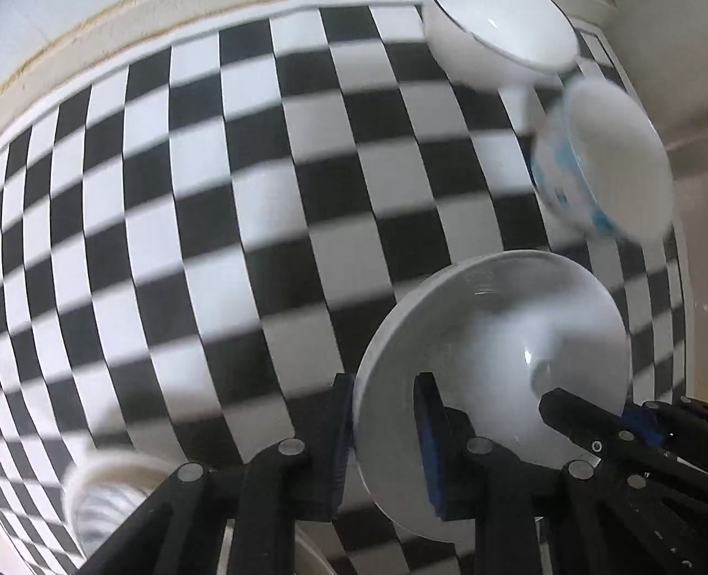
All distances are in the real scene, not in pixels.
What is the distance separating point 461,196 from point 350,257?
0.261ft

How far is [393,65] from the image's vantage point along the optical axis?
0.625 feet

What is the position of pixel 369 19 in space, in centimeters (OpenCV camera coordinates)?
(0.7, -19.8, 18.9)

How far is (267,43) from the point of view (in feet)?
0.594

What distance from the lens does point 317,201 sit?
18.5cm

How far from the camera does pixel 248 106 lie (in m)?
0.180

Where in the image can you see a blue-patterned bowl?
[604, 162]

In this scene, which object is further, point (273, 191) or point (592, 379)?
point (273, 191)

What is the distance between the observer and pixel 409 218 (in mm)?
191

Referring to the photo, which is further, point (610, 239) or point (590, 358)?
point (610, 239)

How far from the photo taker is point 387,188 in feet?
0.622

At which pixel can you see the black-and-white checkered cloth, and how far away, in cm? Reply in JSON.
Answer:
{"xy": [188, 207], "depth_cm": 17.7}

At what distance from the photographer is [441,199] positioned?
193mm

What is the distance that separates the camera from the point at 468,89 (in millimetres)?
197

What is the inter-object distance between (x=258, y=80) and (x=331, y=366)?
0.186m

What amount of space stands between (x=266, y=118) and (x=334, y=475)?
0.191 metres

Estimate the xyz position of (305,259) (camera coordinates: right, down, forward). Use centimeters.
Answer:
(-2.7, -1.6, 18.5)

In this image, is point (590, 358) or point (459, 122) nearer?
point (590, 358)

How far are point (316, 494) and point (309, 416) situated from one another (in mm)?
123
